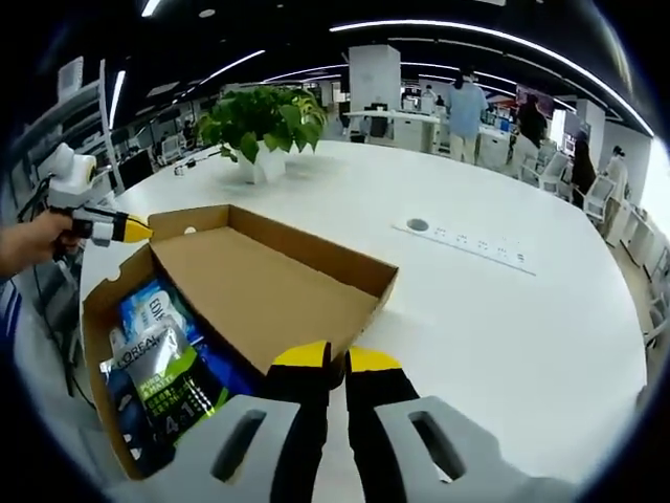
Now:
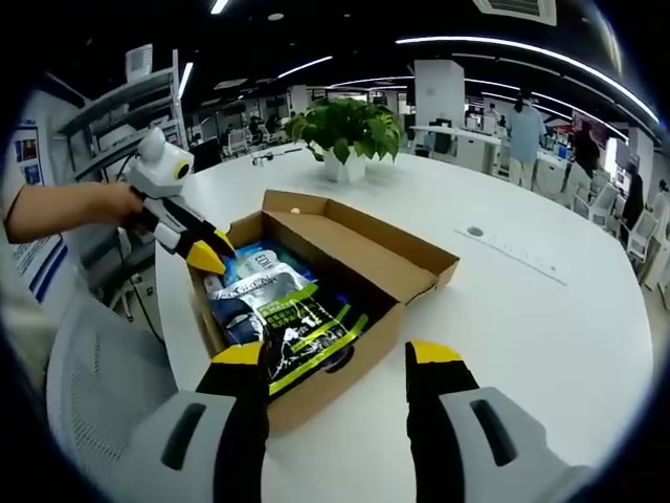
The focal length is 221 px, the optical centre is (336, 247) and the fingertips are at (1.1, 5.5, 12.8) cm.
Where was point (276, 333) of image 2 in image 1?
[159, 423]
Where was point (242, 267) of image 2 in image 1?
[138, 318]
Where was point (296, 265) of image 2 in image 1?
[185, 313]
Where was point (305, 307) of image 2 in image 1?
[183, 386]
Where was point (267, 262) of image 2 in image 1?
[159, 310]
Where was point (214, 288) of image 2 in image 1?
[117, 347]
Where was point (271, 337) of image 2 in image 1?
[155, 429]
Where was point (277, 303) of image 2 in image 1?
[157, 379]
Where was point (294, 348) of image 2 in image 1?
[176, 444]
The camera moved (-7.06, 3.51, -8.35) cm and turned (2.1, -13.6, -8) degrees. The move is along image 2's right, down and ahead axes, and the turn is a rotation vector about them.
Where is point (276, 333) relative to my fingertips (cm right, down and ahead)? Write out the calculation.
Match in image 1: (159, 423)
Lens distortion: too large to triangulate
Estimated depth ~ 18.9 cm
Right of the camera ~ -5.6 cm
Down from the camera ~ 8.0 cm
From the fingertips = (right, down, depth) - fingertips = (-5.6, 8.0, 18.9) - (1.1, 5.5, 12.8) = (-6.7, 2.5, 6.1) cm
If I closed now, would that point be between the fingertips? no
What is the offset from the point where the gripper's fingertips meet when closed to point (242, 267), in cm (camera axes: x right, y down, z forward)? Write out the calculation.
Match in image 1: (138, 318)
Lens distortion: too large to triangulate
Estimated depth ~ 32.9 cm
Right of the camera ~ -14.9 cm
Down from the camera ~ 3.2 cm
From the fingertips = (right, down, depth) - fingertips = (-14.9, 3.2, 32.9) - (1.1, 5.5, 12.8) = (-16.0, -2.3, 20.1) cm
If I closed now, would that point be between the fingertips? no
